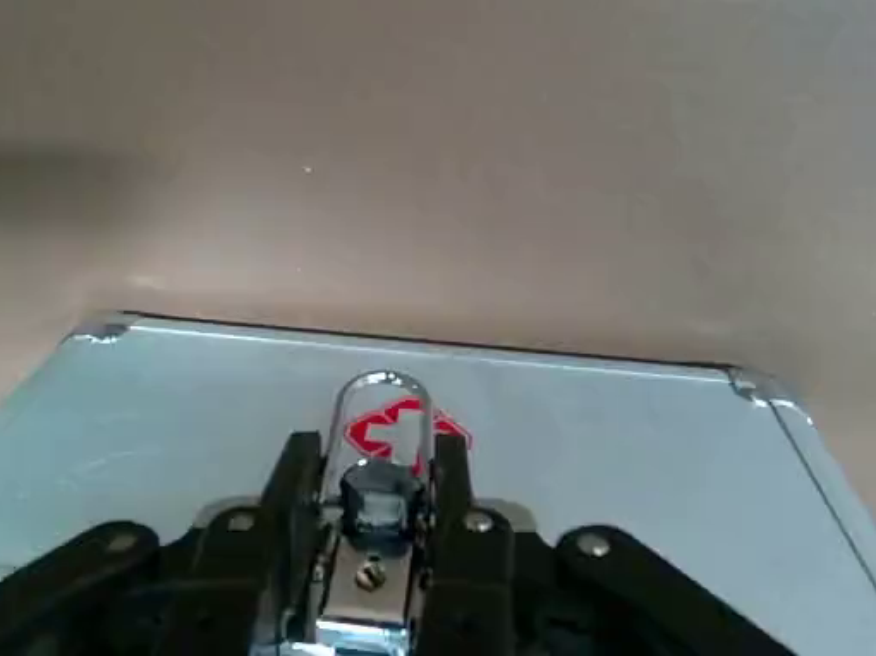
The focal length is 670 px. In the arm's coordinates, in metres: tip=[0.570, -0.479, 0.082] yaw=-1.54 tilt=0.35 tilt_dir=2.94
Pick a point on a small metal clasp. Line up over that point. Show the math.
Small metal clasp: pixel (377, 406)
Spot straight below the gripper: (382, 454)
Error right in the image ~ -0.006 m
Error up in the image ~ -0.007 m, ignoring height (the point only appears above the landing spot because of the viewpoint)
Image right, in the arm's axes = (cos(yaw), sin(yaw)) = (cos(-1.54), sin(-1.54)) = (0.031, -1.000)
Image up, in the arm's axes = (-sin(yaw), cos(yaw)) = (1.000, 0.031)
Move = error right * image right + error up * image up = -0.006 * (0.031, -1.000) + (-0.007) * (1.000, 0.031) = (-0.007, 0.006) m
Target = tip + move = (0.570, -0.479) + (-0.007, 0.006) = (0.563, -0.473) m
Length of the move = sqrt((-0.007)**2 + 0.006**2) = 0.009 m
Already lined up (within 0.02 m)? 0.009 < 0.02, so yes
